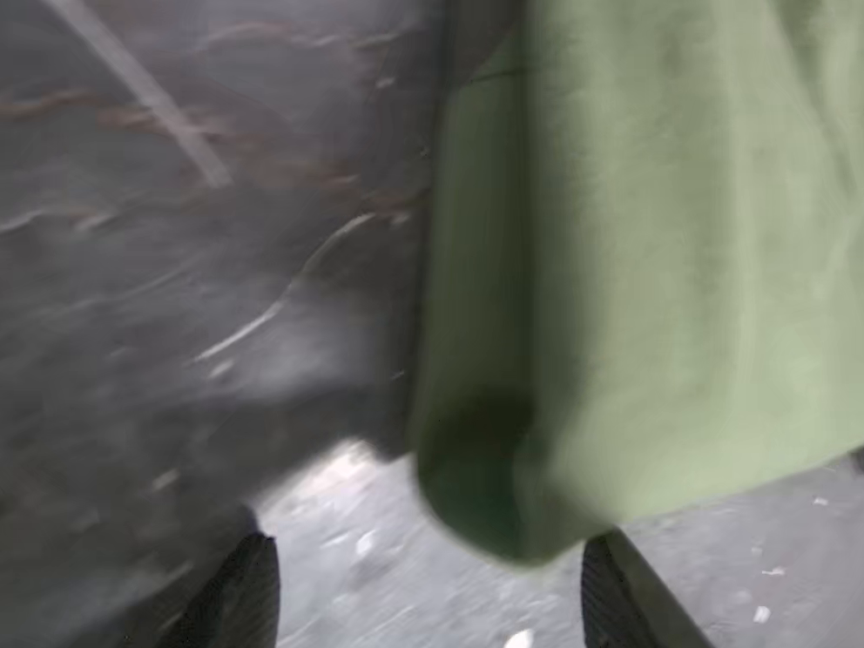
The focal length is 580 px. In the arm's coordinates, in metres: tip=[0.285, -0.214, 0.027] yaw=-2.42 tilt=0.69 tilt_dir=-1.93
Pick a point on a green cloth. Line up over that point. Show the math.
Green cloth: pixel (724, 146)
Where the gripper would land: (370, 531)
Gap right in the picture ≈ 0.043 m
Gap up in the picture ≈ 0.065 m
Picture right, in the arm's axes = (cos(yaw), sin(yaw)) = (cos(-2.42), sin(-2.42)) = (-0.751, -0.661)
Picture up, in the arm's axes = (-sin(yaw), cos(yaw)) = (0.661, -0.751)
Move = gap right × picture right + gap up × picture up = 0.043 × (-0.751, -0.661) + 0.065 × (0.661, -0.751) = (0.011, -0.077) m
Goal = tip + move = (0.285, -0.214) + (0.011, -0.077) = (0.296, -0.291) m
Distance to move = √(0.011² + (-0.077)²) = 0.078 m
Lined up before moving (within 0.02 m)? 0.078 ≥ 0.02, so no
